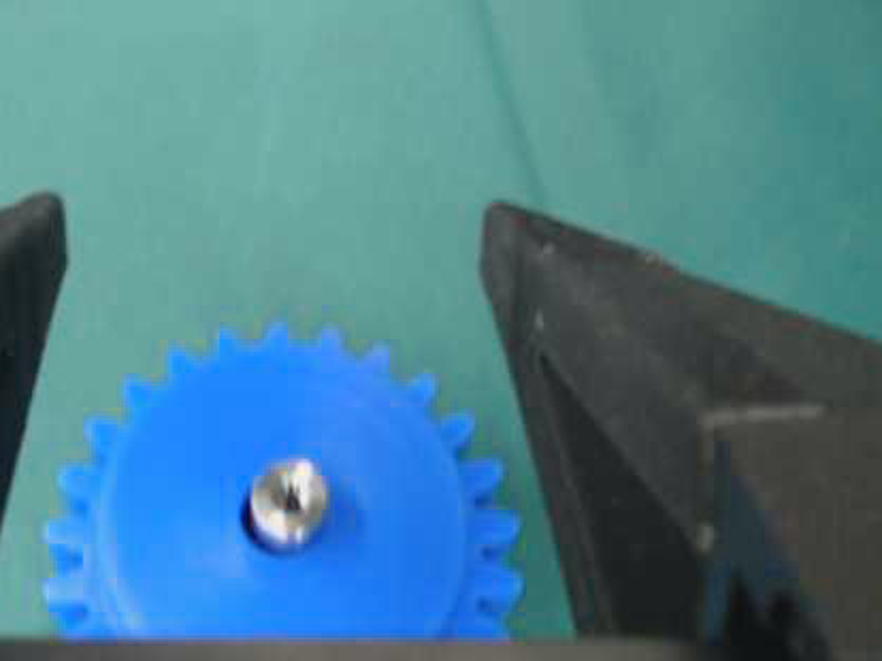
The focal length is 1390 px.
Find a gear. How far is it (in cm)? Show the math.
Position in the image: (182, 510)
Edges: (60, 481), (499, 481)
Span in pixels = 499 - 60 = 439 px
Real span ≈ 7.4 cm
Depth = focal length * real span / span in pixels = 1390 * 7.4 / 439 = 23.4 cm
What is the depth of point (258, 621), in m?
0.209
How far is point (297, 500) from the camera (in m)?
0.210
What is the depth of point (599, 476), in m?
0.129
